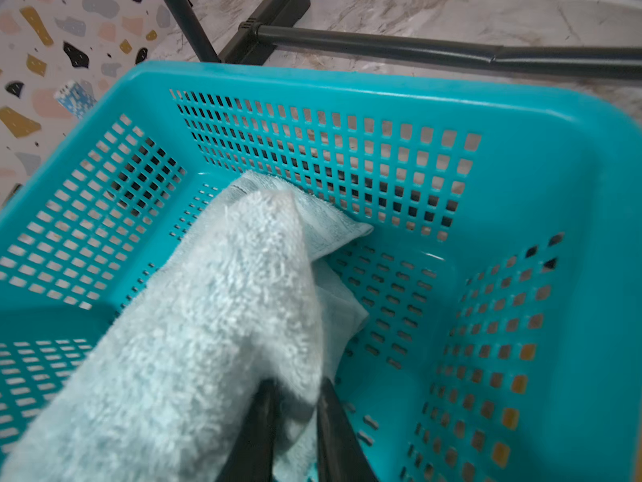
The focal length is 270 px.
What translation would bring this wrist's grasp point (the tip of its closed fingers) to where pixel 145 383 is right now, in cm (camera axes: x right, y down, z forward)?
(-3.9, -1.4, -2.7)

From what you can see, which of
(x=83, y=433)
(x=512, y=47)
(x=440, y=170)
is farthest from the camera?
(x=512, y=47)

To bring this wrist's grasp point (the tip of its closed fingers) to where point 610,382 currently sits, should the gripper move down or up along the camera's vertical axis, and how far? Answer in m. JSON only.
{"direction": "up", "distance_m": 0.017}

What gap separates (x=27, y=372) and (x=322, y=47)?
396 mm

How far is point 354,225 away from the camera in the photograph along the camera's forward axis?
213mm

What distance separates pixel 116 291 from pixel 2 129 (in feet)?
1.407

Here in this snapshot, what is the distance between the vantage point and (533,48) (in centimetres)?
23.8

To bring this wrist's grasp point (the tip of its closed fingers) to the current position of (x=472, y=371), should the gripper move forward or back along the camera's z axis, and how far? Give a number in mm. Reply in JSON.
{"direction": "forward", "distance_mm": 38}

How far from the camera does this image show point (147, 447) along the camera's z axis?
0.209 feet

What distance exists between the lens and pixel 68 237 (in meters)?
0.221

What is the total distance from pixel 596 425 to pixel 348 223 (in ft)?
0.513

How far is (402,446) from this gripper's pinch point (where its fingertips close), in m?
0.106

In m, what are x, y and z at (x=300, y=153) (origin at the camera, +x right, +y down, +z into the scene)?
(-0.017, -0.062, 0.205)

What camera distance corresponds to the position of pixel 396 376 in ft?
0.590

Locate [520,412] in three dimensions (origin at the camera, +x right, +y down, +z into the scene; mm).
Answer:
(63, 51, 93)

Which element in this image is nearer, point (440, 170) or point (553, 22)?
point (440, 170)

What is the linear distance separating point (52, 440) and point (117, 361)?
0.073 ft

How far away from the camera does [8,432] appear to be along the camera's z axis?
132mm

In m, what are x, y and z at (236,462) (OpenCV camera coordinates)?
(-0.020, 0.048, 0.061)

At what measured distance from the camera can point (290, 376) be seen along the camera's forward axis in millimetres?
79

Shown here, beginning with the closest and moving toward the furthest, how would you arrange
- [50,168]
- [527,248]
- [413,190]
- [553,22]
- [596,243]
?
[596,243], [527,248], [413,190], [50,168], [553,22]

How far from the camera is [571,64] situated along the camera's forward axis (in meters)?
0.228

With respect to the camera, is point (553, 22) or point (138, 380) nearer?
point (138, 380)

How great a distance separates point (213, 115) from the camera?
0.225m

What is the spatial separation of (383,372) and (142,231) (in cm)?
26.3

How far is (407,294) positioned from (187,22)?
34.2cm

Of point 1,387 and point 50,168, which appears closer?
point 1,387
